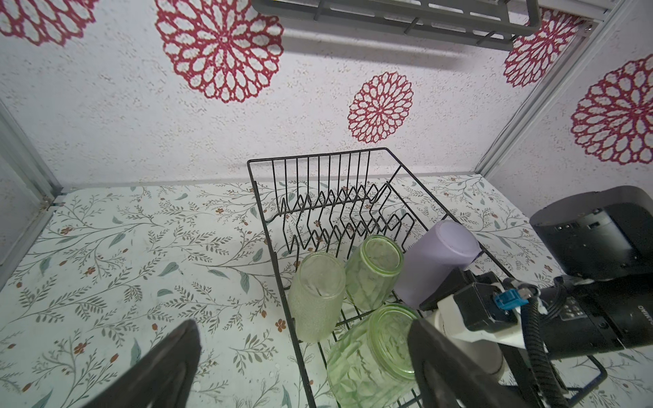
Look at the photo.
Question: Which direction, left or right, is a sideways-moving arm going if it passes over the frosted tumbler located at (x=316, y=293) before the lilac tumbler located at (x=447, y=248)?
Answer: right

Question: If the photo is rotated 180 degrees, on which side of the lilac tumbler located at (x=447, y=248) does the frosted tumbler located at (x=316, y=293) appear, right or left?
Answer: right

